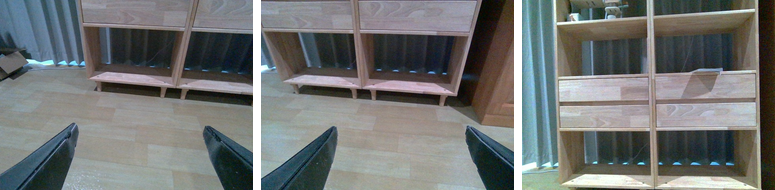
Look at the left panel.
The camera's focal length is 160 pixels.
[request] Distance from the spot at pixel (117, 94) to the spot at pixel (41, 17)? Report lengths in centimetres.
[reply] About 92.7 cm apart.
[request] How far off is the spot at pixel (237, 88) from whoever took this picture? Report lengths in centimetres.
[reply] Maybe 103.1 cm.
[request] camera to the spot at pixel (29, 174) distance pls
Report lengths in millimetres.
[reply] Close to 61 mm.
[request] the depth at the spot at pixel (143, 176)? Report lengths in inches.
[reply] Its depth is about 24.5 in.
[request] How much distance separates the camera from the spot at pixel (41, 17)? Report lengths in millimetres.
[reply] Around 1294 mm.
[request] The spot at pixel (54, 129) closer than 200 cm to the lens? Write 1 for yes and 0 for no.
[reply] 1
